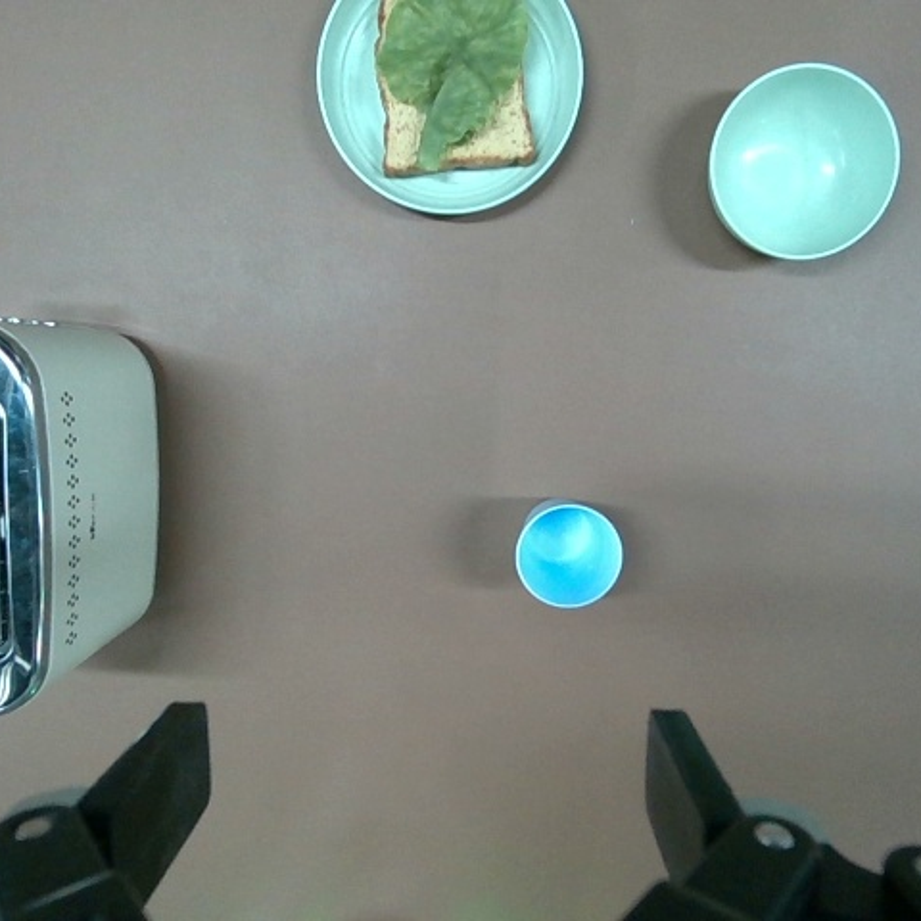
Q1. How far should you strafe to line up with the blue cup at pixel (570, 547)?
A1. 9 centimetres to the right.

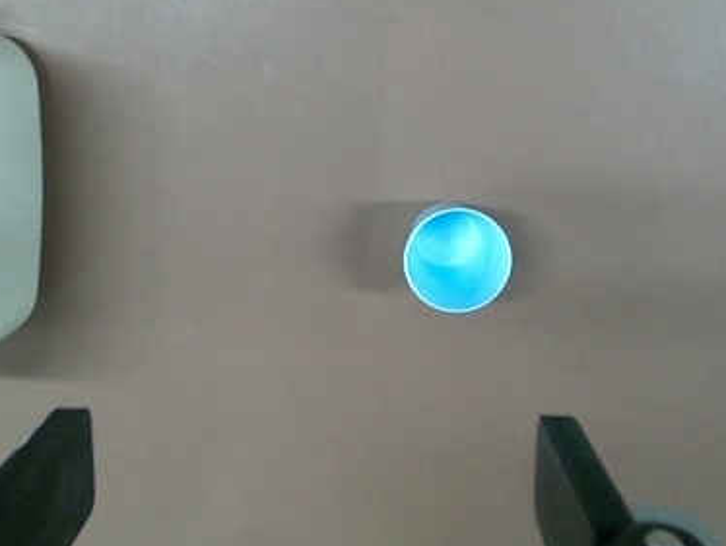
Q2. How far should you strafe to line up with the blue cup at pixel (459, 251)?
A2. 9 centimetres to the right.

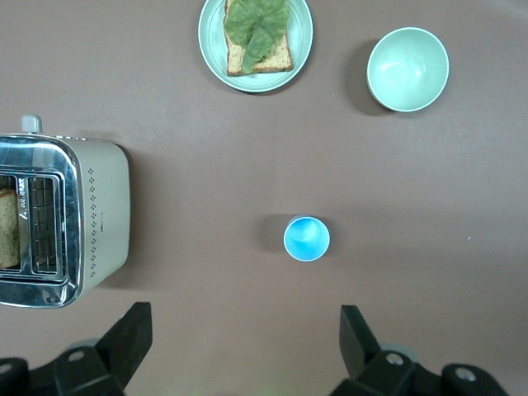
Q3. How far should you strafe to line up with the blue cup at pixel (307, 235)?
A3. 9 centimetres to the right.

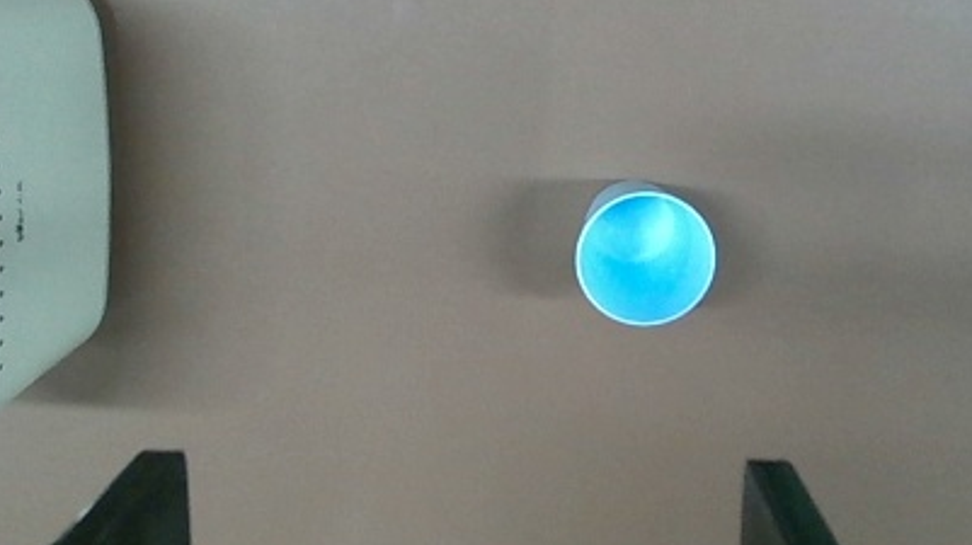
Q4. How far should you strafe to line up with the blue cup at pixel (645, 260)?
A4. 8 centimetres to the right.

